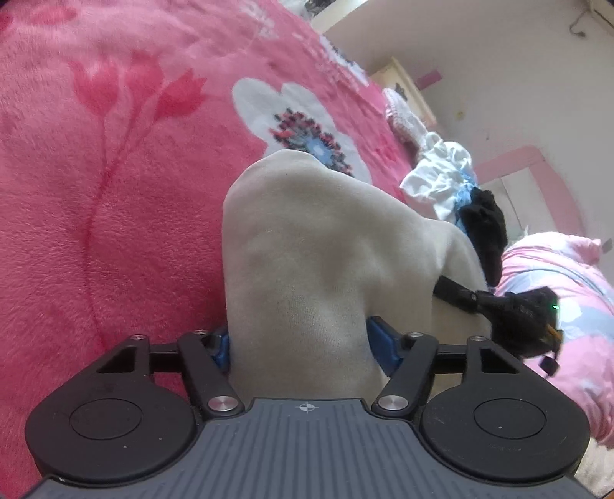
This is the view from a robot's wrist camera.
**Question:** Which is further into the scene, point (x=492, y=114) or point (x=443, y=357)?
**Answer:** point (x=492, y=114)

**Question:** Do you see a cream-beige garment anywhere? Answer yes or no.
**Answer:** yes

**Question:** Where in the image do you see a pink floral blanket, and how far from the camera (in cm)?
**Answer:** (x=115, y=192), 12.7 centimeters

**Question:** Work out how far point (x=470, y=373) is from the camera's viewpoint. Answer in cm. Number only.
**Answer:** 6.7

